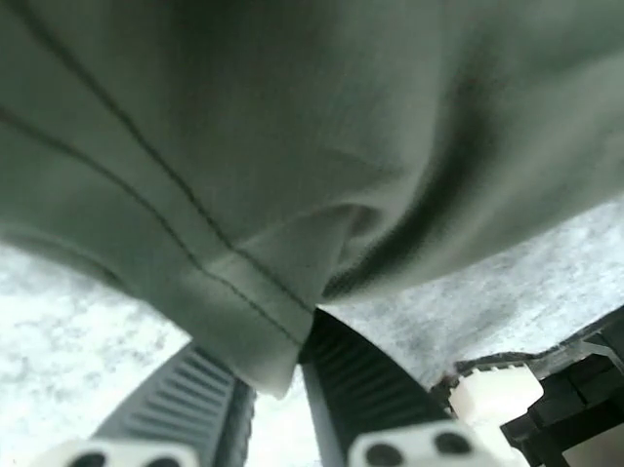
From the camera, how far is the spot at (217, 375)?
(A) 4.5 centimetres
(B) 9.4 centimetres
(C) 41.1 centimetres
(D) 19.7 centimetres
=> B
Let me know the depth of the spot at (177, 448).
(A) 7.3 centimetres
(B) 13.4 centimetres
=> A
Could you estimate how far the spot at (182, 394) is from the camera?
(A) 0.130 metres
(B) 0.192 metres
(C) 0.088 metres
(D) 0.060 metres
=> C
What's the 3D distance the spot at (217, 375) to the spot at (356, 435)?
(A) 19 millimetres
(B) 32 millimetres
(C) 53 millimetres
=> B
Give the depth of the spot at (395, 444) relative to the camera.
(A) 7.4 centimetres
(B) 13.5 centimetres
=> A
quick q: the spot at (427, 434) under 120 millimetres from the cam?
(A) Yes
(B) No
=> A
